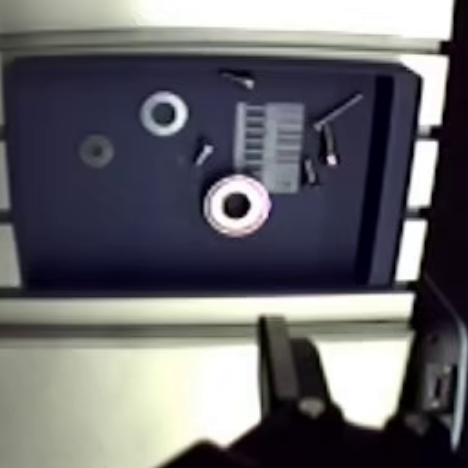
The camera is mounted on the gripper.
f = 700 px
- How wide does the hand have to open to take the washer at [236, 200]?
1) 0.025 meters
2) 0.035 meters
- 2
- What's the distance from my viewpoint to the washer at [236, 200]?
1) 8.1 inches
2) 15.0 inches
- 2
